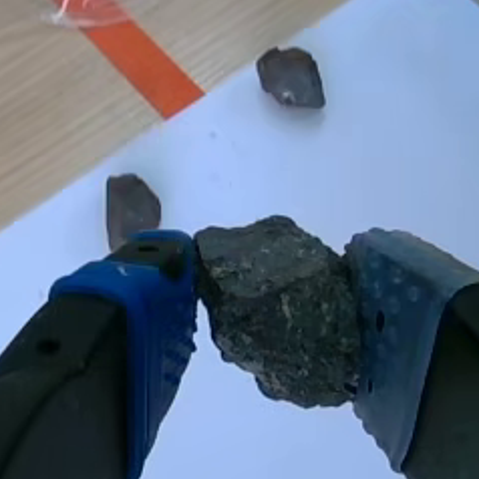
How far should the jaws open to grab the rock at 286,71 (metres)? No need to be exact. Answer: 0.02 metres
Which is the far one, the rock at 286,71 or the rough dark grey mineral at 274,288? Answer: the rock
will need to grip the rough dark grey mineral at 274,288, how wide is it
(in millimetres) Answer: 25 millimetres
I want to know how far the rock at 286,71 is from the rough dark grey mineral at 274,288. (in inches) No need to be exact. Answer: 7 inches
